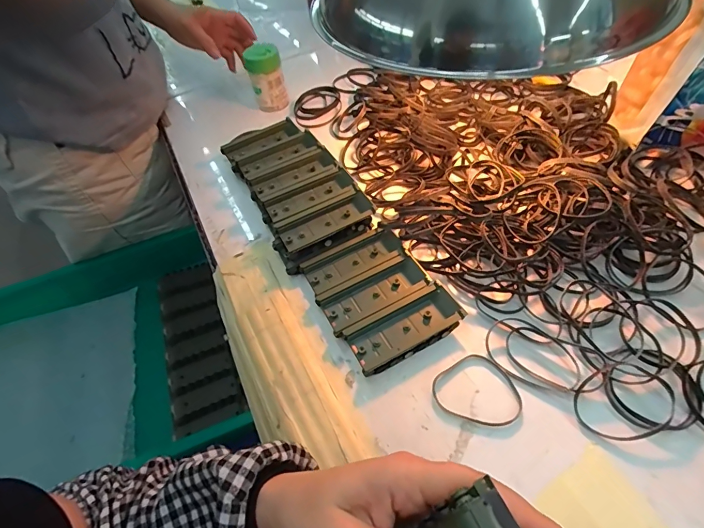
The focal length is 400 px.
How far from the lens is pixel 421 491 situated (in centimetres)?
18.9

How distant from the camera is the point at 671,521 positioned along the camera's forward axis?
25.3 centimetres

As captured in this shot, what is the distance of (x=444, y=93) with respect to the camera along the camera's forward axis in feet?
1.86

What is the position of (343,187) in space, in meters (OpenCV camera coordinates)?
(-0.009, -0.083, 0.431)

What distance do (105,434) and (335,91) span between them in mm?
586

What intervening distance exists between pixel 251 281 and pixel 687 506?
0.37m

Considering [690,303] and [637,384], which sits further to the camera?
[690,303]

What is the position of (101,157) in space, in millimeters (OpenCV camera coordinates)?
(-335, -143, 535)

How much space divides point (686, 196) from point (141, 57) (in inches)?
26.59

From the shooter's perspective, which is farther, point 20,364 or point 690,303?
point 20,364

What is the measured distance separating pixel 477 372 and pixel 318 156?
297 mm

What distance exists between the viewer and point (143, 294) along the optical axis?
681 mm

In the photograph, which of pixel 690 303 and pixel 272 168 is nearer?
pixel 690 303

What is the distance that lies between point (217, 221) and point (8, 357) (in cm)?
44.7

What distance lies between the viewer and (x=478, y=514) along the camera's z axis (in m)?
0.17

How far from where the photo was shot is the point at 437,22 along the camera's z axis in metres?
0.30

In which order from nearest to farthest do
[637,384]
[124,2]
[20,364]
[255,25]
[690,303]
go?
[637,384], [690,303], [124,2], [20,364], [255,25]

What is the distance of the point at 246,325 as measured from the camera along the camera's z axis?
366 millimetres

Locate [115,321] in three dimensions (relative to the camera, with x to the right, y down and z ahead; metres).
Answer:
(-0.383, 0.093, 0.648)

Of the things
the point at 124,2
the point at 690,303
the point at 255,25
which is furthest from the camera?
the point at 255,25

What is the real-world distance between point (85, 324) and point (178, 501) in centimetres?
50.9

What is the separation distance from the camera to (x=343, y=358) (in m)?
0.34

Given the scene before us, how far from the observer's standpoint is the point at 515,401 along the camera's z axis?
30.4 centimetres
